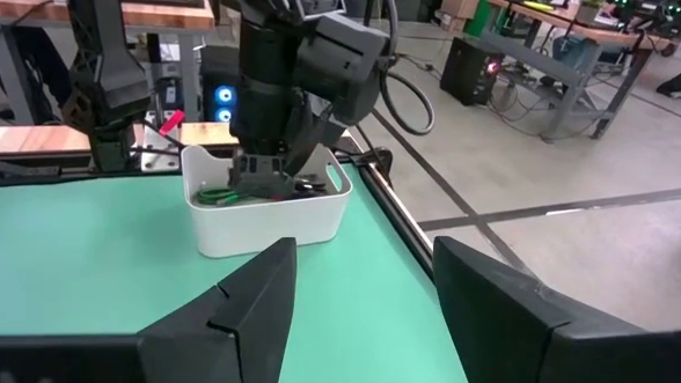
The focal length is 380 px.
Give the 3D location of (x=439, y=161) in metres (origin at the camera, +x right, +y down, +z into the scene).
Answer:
(0.659, -0.201, 2.485)

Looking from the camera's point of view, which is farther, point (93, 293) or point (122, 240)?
point (122, 240)

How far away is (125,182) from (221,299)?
535mm

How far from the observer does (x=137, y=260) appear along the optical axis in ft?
1.370

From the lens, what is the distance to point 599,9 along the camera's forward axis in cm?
265.5

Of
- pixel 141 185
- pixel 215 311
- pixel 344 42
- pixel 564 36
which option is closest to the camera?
pixel 215 311

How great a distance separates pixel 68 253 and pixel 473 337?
0.469 meters

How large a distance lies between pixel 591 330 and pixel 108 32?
51.7 centimetres

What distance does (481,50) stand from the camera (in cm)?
320.3

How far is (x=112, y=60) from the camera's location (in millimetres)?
435

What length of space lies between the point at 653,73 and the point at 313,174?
21.715ft

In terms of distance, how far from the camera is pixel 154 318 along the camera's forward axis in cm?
36.5

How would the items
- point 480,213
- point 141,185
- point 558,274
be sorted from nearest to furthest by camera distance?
point 141,185 → point 558,274 → point 480,213

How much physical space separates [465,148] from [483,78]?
98.6cm

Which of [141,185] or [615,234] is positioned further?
[615,234]

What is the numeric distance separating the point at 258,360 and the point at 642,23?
3.635 m

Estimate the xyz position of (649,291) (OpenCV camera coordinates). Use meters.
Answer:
(1.466, 0.473, 1.752)

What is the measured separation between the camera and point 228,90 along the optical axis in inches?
75.15

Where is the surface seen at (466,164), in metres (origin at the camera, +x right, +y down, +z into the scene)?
(0.845, -0.180, 2.509)

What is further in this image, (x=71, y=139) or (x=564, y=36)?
(x=564, y=36)

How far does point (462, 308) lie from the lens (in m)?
0.088

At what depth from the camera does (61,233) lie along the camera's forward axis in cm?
43.0

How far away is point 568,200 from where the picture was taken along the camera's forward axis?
2313 millimetres
